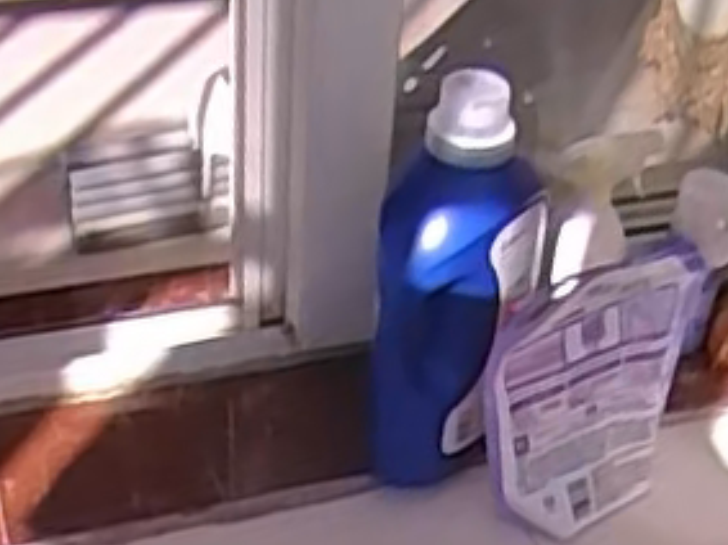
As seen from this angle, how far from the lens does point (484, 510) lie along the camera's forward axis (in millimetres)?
1144

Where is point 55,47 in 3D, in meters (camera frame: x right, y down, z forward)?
(-0.319, -0.233, 1.552)

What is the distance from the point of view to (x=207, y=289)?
127.9 cm

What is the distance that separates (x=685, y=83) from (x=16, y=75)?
67.7 cm

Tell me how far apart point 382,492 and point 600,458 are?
0.17m

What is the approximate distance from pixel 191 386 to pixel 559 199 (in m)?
0.34

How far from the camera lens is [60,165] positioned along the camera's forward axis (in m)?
1.37

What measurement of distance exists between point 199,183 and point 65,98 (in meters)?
0.27

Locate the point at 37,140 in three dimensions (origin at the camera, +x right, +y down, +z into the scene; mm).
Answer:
(-324, -132, 1488)

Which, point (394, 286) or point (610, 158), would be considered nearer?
point (394, 286)

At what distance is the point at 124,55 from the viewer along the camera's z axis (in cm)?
155.4

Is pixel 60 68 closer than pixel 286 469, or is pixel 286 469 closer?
pixel 286 469

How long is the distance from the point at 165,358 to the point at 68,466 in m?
0.12

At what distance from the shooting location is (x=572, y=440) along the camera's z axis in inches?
43.90

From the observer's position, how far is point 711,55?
1.43 metres

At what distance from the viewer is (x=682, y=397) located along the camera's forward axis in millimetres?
1244

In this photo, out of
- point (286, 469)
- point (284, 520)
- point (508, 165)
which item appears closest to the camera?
point (508, 165)

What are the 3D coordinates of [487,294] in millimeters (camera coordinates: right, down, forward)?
(89, 16, 1057)

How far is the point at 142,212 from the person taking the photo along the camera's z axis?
133.0cm

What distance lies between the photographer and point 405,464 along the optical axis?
115.9 cm

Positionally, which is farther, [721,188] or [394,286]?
[721,188]

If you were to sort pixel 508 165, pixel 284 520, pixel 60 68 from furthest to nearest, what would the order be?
1. pixel 60 68
2. pixel 284 520
3. pixel 508 165

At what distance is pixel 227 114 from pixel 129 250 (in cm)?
15.6
